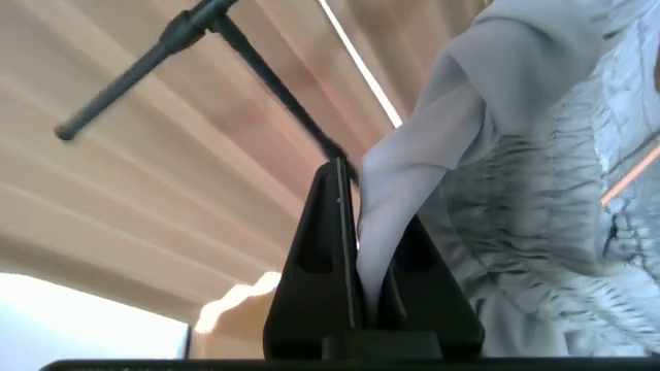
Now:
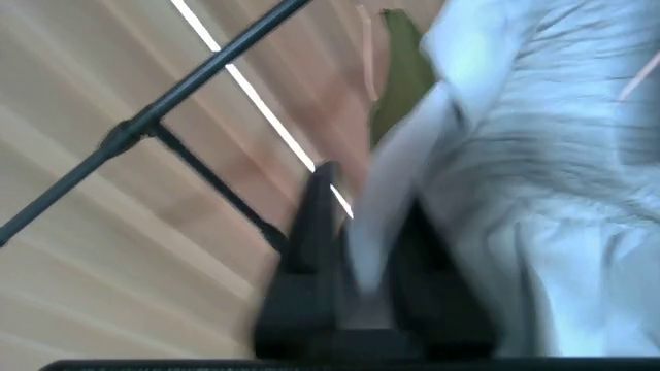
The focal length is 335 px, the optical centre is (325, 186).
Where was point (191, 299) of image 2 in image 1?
[240, 205]
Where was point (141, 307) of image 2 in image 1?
[195, 209]
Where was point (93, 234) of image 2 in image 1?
[149, 136]
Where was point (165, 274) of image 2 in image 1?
[217, 180]
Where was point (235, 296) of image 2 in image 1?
[284, 210]
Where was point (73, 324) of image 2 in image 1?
[136, 218]
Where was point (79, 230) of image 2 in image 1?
[137, 131]
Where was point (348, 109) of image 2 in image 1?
[420, 14]
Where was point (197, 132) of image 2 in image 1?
[252, 33]
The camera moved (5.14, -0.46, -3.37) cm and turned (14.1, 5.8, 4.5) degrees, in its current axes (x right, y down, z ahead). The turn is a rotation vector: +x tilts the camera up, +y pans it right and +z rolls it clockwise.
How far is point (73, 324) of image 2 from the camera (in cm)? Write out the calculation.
In image 1: (136, 218)
Lens distortion: small
Corrected for the turn = (136, 218) rotated by (-14.1, -5.8, -4.5) degrees = (81, 329)
Parallax in x = 81 − 73 = 8 px, too small to triangulate
Depth by eye ≈ 96.0 cm
